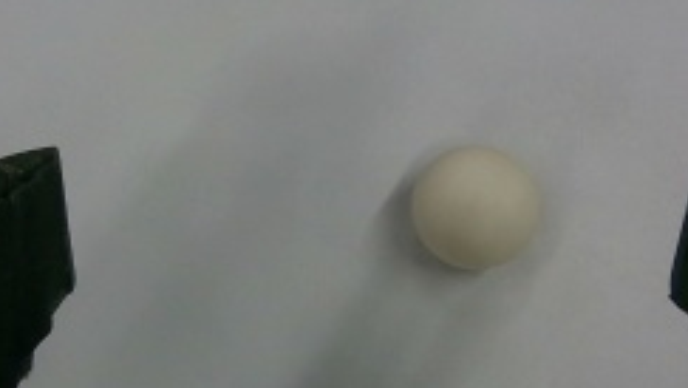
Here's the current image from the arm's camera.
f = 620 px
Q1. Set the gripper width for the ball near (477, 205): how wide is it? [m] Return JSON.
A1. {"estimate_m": 0.040}

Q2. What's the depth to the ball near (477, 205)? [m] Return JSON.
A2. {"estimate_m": 0.184}

